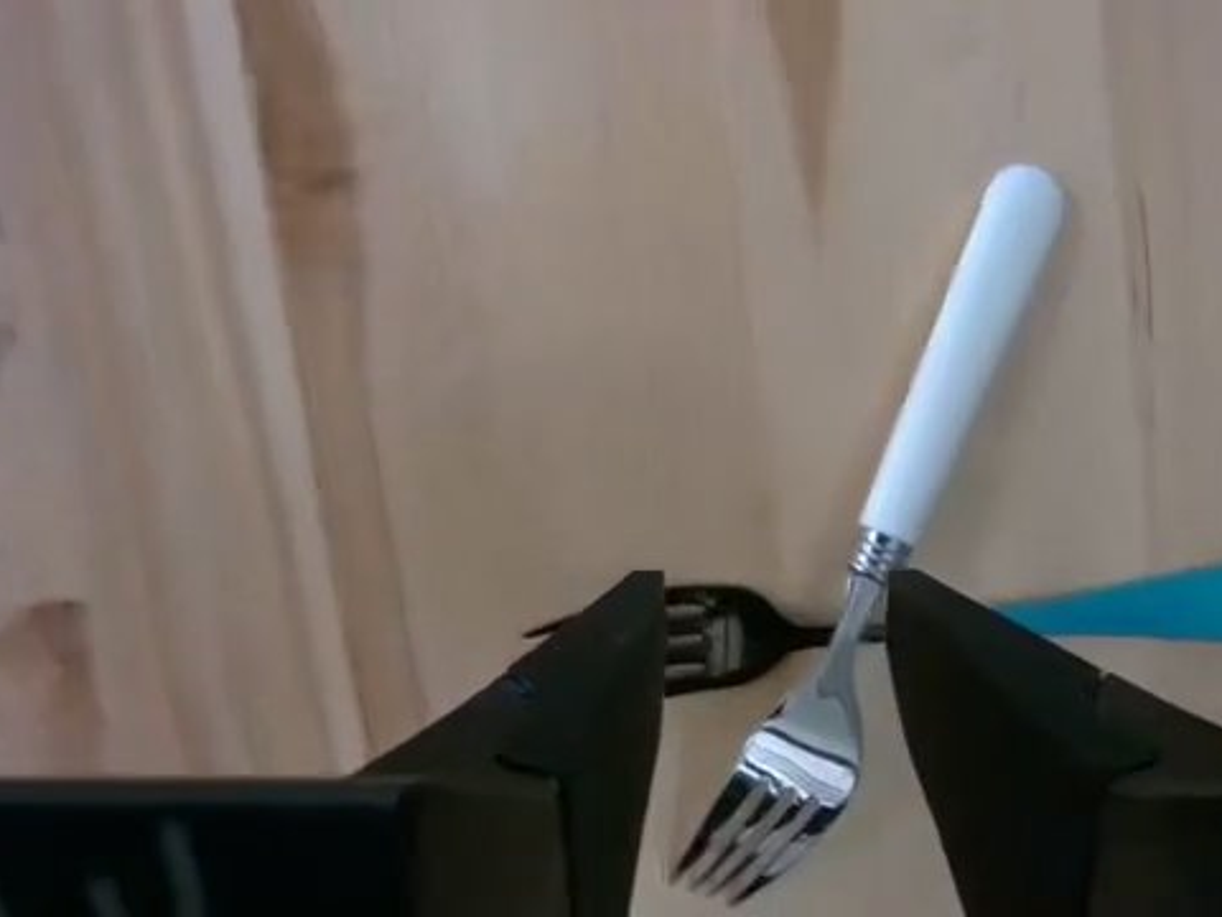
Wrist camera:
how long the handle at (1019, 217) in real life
86 mm
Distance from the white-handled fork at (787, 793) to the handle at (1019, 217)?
132 mm
